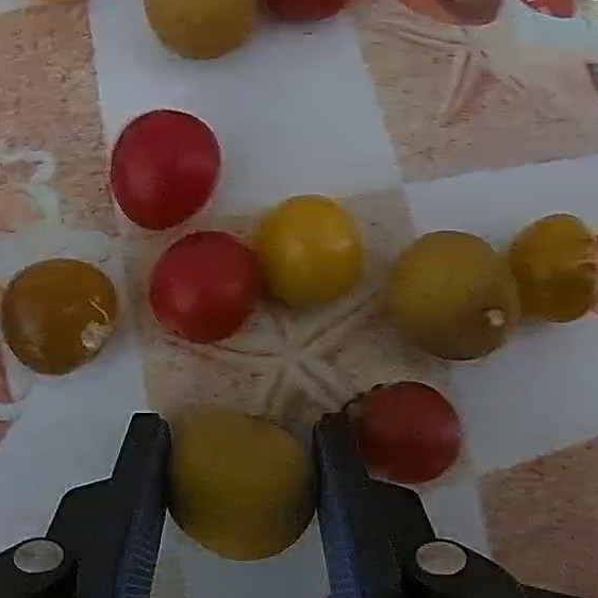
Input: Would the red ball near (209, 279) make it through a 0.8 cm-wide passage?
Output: No
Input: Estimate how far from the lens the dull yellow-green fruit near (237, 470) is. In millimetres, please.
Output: About 109 mm
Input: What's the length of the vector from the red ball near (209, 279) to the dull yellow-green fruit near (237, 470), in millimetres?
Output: About 35 mm
